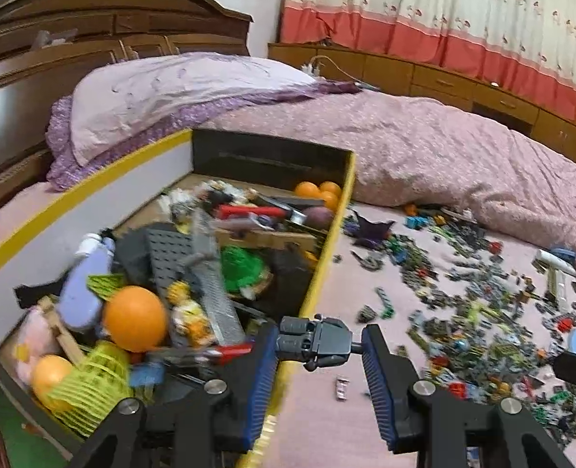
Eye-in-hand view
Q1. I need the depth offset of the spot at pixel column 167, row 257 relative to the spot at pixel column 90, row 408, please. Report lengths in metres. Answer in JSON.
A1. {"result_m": 0.093}

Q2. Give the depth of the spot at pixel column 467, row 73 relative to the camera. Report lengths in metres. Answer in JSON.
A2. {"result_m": 1.894}

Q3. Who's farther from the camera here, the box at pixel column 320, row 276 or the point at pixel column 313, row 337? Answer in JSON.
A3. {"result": "box"}

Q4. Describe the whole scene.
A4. An open box with a yellow rim, filled with colourful toys and odds and ends, stands on the left, and lots of small pieces are spread over a pink cover on the right. Behind them are a white pillow-like bundle on purple fabric, wooden furniture and a red patterned curtain. The dark fingers of a gripper reach in from the bottom of the view.

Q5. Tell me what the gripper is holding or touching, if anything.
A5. The gripper doesn't appear to be holding anything.

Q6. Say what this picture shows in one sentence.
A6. A black gripper is in front of an open box of mixed toys and small parts, with many more small pieces scattered over a pink cover beside it.

